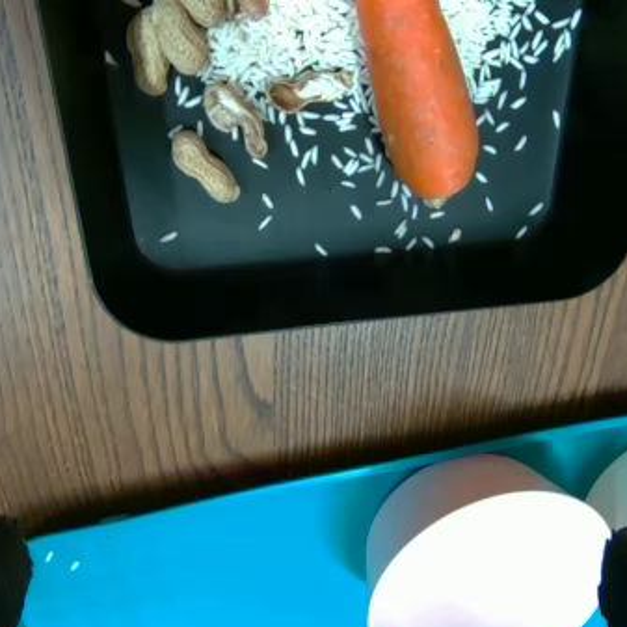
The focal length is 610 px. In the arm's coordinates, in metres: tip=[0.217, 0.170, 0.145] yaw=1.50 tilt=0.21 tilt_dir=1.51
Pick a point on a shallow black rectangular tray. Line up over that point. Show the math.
Shallow black rectangular tray: at (246, 280)
Spot straight below the gripper: (231, 253)
Gap right in the image ≈ 0.006 m
Gap up in the image ≈ -0.010 m
Image right, in the arm's axes = (cos(yaw), sin(yaw)) = (cos(1.50), sin(1.50)) = (0.071, 0.997)
Image up, in the arm's axes = (-sin(yaw), cos(yaw)) = (-0.997, 0.071)
Move = gap right × image right + gap up × image up = 0.006 × (0.071, 0.997) + (-0.010) × (-0.997, 0.071) = (0.010, 0.005) m
New position = tip + move = (0.217, 0.170) + (0.010, 0.005) = (0.227, 0.175) m
Length of the move = √(0.010² + 0.005²) = 0.011 m
Lined up before the move (within 0.02 m)? 0.011 < 0.02, so yes
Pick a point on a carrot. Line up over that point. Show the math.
Carrot: at (419, 82)
Spot straight below the gripper: (231, 253)
Gap right in the image ≈ 0.059 m
Gap up in the image ≈ 0.061 m
Image right, in the arm's axes = (cos(yaw), sin(yaw)) = (cos(1.50), sin(1.50)) = (0.071, 0.997)
Image up, in the arm's axes = (-sin(yaw), cos(yaw)) = (-0.997, 0.071)
Move = gap right × image right + gap up × image up = 0.059 × (0.071, 0.997) + 0.061 × (-0.997, 0.071) = (-0.057, 0.063) m
New position = tip + move = (0.217, 0.170) + (-0.057, 0.063) = (0.160, 0.233) m
Length of the move = √((-0.057)² + 0.063²) = 0.085 m
Lined up before the move (within 0.02 m)? 0.085 ≥ 0.02, so no
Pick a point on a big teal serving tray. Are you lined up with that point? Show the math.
Big teal serving tray: at (213, 583)
Spot straight below the gripper: (231, 253)
Gap right in the image ≈ -0.017 m
Gap up in the image ≈ -0.171 m
Image right, in the arm's axes = (cos(yaw), sin(yaw)) = (cos(1.50), sin(1.50)) = (0.071, 0.997)
Image up, in the arm's axes = (-sin(yaw), cos(yaw)) = (-0.997, 0.071)
Move = gap right × image right + gap up × image up = -0.017 × (0.071, 0.997) + (-0.171) × (-0.997, 0.071) = (0.169, -0.029) m
New position = tip + move = (0.217, 0.170) + (0.169, -0.029) = (0.386, 0.141) m
Length of the move = √(0.169² + (-0.029)²) = 0.171 m
Lined up (within 0.02 m)? 0.171 ≥ 0.02, so no
